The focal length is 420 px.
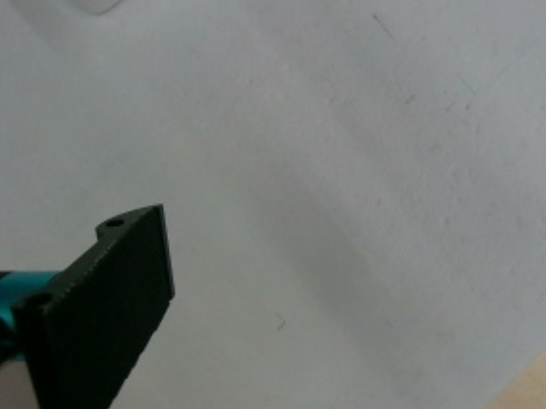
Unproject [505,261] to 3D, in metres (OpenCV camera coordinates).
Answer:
(0.116, 0.029, 0.197)

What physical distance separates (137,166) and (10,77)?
0.073 m

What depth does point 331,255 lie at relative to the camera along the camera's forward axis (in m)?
0.201

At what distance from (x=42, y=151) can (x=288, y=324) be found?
0.143 meters

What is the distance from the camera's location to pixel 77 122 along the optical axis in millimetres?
206

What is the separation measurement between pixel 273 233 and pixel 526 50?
158 mm

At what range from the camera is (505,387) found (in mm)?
198

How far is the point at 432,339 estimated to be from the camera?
0.198 meters

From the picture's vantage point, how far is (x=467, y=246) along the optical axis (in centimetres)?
19.7

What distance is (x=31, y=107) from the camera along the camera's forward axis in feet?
0.679

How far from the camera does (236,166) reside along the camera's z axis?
203 mm

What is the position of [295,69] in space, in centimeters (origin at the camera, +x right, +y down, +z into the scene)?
(1.1, -6.6, 20.1)

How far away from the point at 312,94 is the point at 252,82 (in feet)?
0.099

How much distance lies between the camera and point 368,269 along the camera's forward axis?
7.86 inches

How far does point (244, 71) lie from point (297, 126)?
3.7 centimetres

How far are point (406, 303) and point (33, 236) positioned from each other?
181 millimetres

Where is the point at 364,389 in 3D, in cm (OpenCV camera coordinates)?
(4.5, 9.0, 20.0)

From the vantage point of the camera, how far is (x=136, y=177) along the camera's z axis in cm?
20.5
